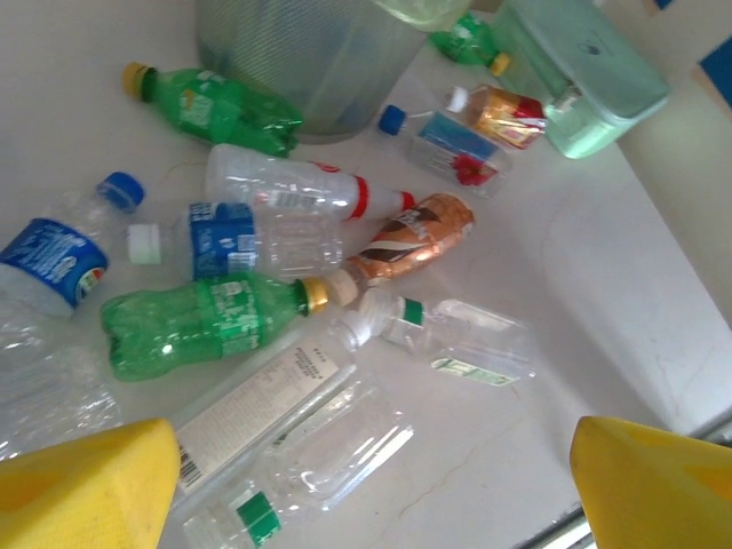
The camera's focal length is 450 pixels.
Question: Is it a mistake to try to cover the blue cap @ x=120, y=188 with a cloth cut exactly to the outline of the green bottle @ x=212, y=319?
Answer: No.

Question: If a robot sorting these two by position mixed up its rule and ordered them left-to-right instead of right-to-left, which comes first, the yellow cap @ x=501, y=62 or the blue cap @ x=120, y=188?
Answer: The blue cap.

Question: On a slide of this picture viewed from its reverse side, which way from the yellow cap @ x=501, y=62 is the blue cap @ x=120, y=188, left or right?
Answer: Right.

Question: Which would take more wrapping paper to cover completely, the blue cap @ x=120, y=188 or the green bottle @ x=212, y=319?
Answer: The green bottle.

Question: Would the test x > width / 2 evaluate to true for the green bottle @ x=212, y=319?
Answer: No.

